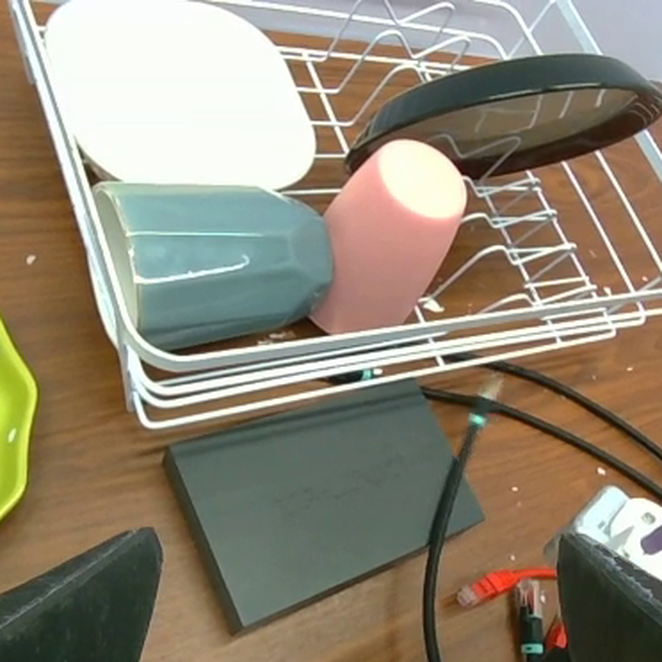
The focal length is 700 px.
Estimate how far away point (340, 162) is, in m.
0.50
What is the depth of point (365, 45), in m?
0.57
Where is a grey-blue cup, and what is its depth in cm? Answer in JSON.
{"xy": [214, 262], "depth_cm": 32.6}
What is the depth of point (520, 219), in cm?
55.6
